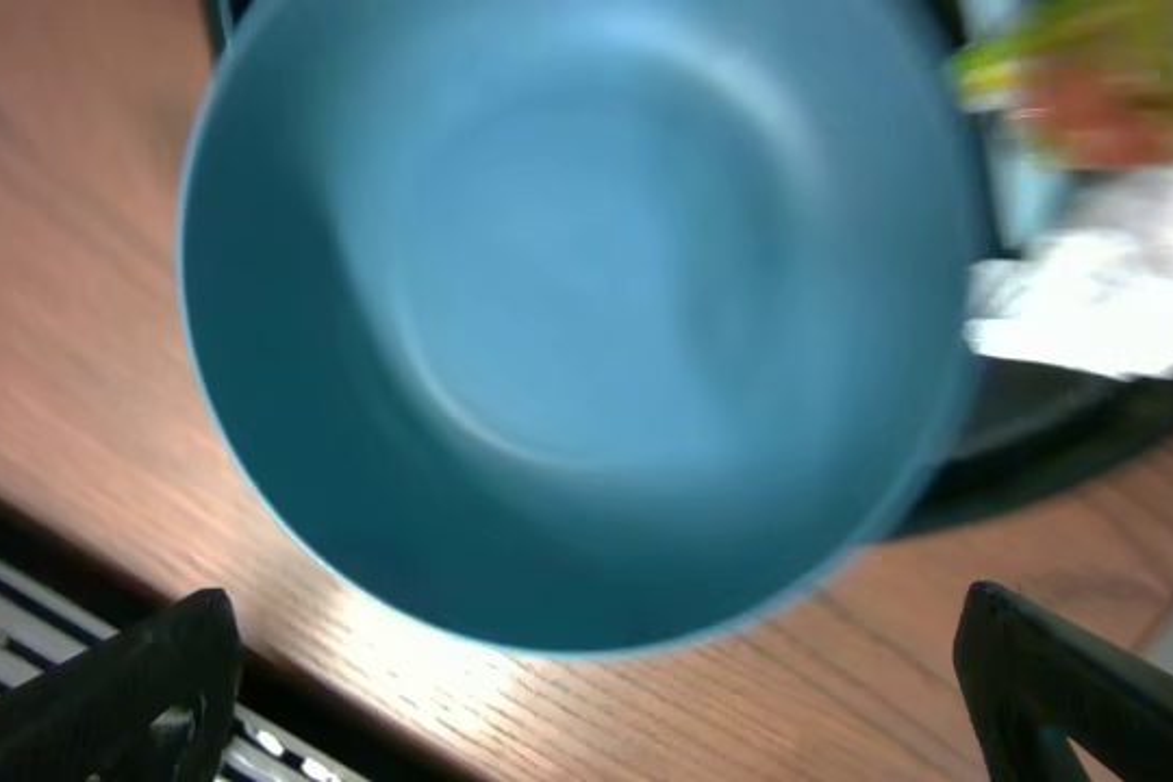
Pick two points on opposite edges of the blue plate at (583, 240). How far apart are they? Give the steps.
Actual size ≈ 20.0 cm
Edge pixels: (187, 328), (959, 328)
Apparent size = 959 − 187 = 772 px
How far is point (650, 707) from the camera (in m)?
0.260
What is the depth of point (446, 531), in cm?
21.6
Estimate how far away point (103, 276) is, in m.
0.250
